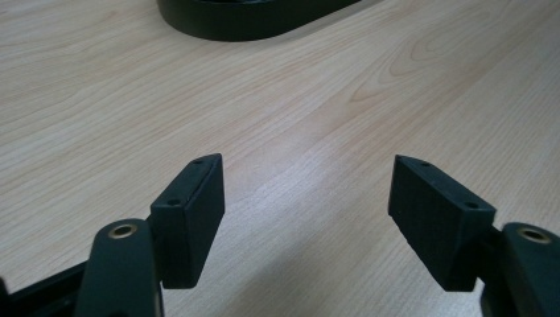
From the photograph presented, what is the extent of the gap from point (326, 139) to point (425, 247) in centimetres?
10.1

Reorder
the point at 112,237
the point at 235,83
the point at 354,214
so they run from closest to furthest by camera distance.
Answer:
the point at 112,237, the point at 354,214, the point at 235,83

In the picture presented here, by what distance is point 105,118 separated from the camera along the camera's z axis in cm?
17.9

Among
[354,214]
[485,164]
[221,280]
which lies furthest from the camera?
[485,164]

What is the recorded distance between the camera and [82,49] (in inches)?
8.78

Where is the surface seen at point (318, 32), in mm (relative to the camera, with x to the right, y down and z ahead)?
(34, -110, 249)

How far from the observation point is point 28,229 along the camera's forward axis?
0.440 feet

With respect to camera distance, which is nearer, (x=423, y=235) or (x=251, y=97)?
(x=423, y=235)

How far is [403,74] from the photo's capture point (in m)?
0.216

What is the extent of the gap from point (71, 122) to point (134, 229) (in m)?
0.150

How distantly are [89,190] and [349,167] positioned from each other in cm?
13.9

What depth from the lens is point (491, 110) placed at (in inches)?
7.62

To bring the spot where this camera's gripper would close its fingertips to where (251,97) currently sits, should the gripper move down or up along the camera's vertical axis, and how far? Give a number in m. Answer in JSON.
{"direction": "up", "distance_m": 0.050}

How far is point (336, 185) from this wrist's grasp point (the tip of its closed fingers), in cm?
4.6

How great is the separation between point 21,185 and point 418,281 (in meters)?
0.201

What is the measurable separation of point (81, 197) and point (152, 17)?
18.4cm

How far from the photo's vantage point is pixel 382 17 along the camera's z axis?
10.56 inches

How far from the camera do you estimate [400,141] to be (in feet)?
0.571

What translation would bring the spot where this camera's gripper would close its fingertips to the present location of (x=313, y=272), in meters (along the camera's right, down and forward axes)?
(0.005, 0.043, 0.013)

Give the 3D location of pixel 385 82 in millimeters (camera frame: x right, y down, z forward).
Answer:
(77, -56, 209)

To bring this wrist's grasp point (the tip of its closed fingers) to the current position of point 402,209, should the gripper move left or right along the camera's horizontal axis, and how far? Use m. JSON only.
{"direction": "right", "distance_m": 0.030}

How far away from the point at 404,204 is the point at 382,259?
5.1 centimetres

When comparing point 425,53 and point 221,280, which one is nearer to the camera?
point 221,280

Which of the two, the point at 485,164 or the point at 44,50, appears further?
the point at 44,50

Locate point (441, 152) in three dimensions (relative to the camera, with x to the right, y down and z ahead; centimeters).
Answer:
(9.6, -0.4, 17.0)

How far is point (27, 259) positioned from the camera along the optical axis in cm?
12.6

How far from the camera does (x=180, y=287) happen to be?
0.073 m
